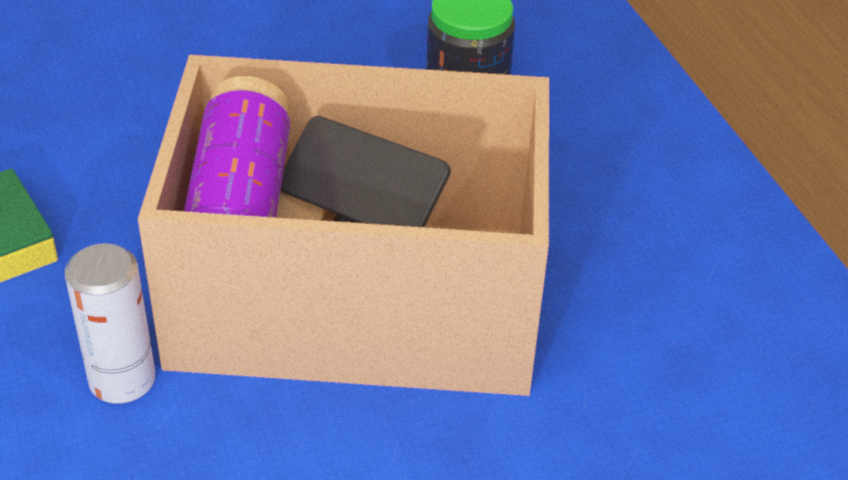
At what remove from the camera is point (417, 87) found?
115.4 centimetres

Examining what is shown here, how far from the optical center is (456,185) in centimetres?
122.7

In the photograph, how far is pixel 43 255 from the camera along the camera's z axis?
1206 millimetres

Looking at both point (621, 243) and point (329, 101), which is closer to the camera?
point (329, 101)

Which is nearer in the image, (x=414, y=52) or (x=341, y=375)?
(x=341, y=375)

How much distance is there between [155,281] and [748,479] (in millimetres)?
481

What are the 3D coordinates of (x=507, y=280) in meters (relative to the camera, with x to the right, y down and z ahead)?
(0.062, 0.030, 1.035)

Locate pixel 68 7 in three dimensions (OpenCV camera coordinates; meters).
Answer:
(-0.382, -0.250, 1.493)

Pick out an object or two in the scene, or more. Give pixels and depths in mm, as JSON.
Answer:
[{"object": "can", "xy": [111, 322], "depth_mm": 1039}]

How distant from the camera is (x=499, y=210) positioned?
1.244 meters

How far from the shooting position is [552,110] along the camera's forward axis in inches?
54.75

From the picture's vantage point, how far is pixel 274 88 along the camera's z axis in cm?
111.8

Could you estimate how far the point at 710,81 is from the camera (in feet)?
9.654

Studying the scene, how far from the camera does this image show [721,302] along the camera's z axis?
1207mm

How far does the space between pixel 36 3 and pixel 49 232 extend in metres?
0.401

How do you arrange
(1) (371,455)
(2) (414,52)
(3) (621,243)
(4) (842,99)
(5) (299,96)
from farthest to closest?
1. (4) (842,99)
2. (2) (414,52)
3. (3) (621,243)
4. (5) (299,96)
5. (1) (371,455)

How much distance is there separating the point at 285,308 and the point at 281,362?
0.212 ft

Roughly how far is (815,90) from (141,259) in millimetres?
2043
